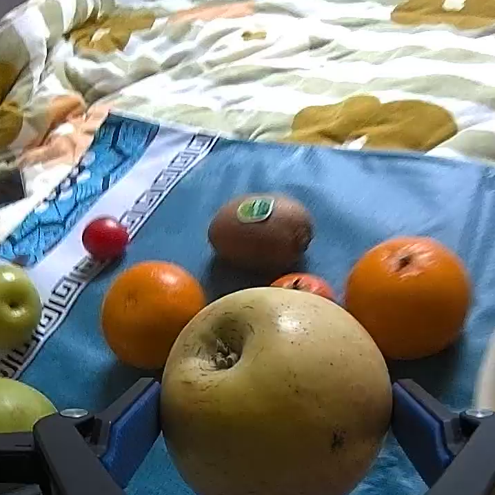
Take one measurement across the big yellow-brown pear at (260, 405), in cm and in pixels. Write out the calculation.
Physical size ≈ 5.7 cm
Opposite edges: (160, 395), (390, 418)
Size in the image = √((390 − 160)² + (418 − 395)²) = 231 px
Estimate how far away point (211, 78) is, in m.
0.993
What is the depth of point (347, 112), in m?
0.783
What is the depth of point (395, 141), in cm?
70.6
